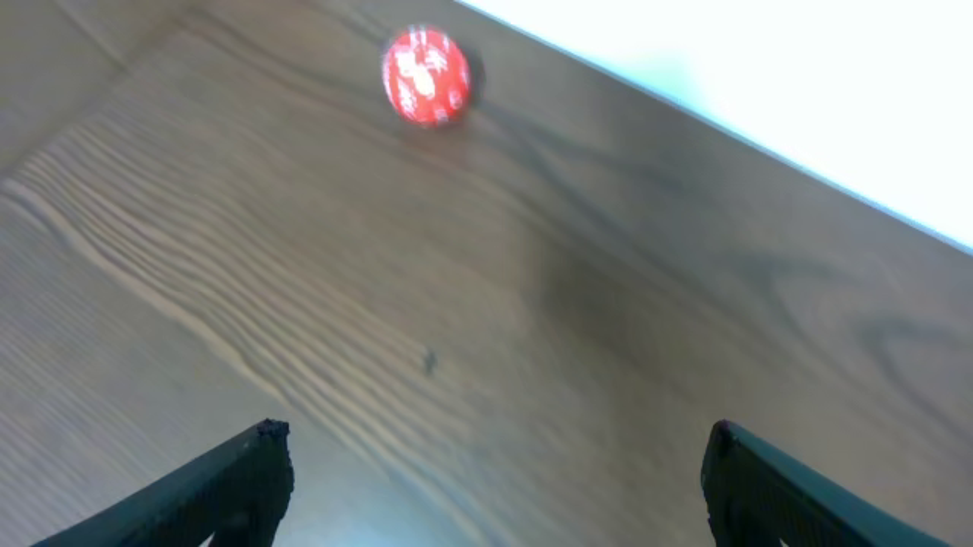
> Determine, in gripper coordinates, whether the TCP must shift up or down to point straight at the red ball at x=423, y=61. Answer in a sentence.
For pointing at the red ball at x=423, y=61, the required vertical shift in the gripper's frame is up.
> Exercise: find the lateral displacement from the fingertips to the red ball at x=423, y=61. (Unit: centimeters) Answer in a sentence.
The TCP must translate sideways to align with the red ball at x=423, y=61, by 5.0 cm left.
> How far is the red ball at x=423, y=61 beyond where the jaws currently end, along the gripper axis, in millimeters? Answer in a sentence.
Only counting the approach direction, the red ball at x=423, y=61 is forward of the fingertip plane by 326 mm.
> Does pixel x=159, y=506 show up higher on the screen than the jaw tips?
No.
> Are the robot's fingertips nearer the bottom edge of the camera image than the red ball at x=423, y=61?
Yes.
